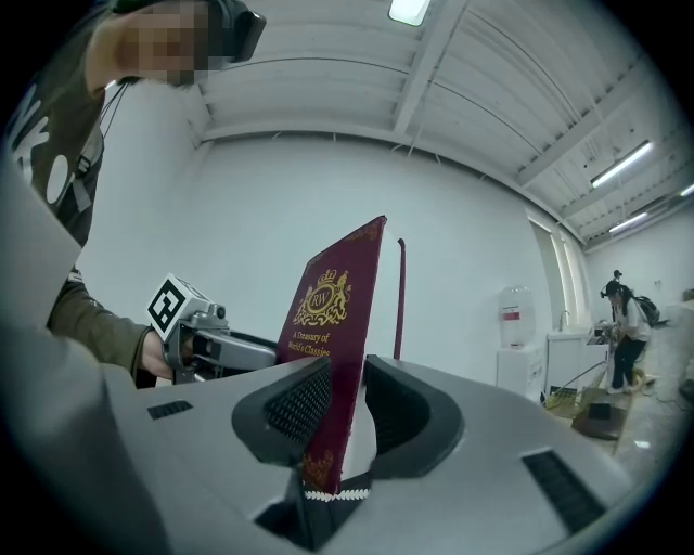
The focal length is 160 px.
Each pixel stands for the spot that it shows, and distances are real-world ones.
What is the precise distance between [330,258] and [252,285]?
92.0 centimetres

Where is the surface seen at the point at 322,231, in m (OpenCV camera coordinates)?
(-0.169, -0.295, 1.032)

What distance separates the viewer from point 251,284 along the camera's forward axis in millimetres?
894

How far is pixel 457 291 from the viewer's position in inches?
41.52

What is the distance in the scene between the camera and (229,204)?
100.2 cm

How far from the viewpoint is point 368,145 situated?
1320 mm

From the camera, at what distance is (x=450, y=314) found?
1.004 metres

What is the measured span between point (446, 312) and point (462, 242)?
615mm

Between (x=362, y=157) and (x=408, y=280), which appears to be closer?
(x=408, y=280)

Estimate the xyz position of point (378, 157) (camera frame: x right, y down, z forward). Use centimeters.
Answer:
(27.5, -108.9, 128.9)

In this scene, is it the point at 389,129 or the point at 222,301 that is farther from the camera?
the point at 389,129

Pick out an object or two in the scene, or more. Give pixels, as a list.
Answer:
- cover [335,359]

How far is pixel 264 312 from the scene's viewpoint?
867 mm

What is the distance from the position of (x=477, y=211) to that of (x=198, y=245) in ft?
7.823

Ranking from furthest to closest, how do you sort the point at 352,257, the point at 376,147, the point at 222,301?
1. the point at 376,147
2. the point at 222,301
3. the point at 352,257

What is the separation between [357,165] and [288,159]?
0.580 meters

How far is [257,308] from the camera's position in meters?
0.867

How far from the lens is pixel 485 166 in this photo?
4.189ft
